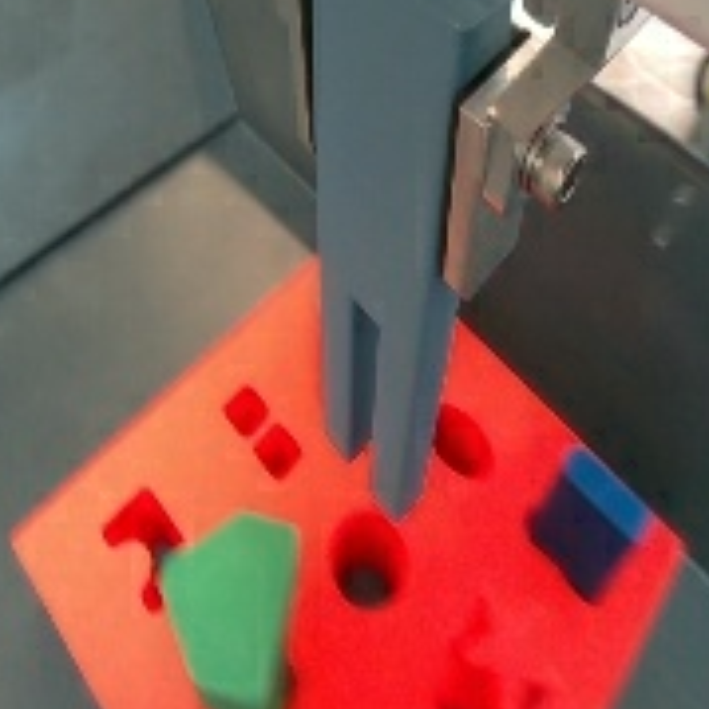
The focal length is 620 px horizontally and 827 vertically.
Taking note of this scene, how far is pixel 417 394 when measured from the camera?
0.561 ft

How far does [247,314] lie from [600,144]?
9.20 inches

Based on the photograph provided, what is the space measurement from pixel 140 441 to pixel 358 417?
5.96 inches

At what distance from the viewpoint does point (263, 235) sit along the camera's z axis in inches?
17.74

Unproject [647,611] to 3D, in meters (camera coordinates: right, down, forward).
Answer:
(0.139, 0.091, 0.292)

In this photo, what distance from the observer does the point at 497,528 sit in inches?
12.07

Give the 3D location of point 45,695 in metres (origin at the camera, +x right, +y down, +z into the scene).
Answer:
(-0.149, 0.123, 0.310)

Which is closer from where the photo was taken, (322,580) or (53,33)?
(322,580)

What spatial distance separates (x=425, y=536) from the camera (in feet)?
0.99

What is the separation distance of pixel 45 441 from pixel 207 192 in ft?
0.58

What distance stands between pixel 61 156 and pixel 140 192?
0.06m

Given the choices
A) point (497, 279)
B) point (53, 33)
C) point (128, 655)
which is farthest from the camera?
point (53, 33)

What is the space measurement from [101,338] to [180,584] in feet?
0.83

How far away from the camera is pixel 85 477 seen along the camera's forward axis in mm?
306

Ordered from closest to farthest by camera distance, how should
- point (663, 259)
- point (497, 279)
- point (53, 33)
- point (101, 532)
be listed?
point (101, 532)
point (663, 259)
point (497, 279)
point (53, 33)

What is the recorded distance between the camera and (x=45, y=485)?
1.171ft

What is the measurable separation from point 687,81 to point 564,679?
286 mm

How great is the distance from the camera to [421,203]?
0.413ft

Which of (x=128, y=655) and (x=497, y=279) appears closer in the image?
(x=128, y=655)

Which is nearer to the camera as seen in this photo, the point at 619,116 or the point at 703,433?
the point at 619,116

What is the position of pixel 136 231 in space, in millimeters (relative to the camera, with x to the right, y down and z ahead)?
(-156, -67, 445)

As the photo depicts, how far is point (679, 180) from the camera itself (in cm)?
30.1

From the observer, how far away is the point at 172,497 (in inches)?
11.96
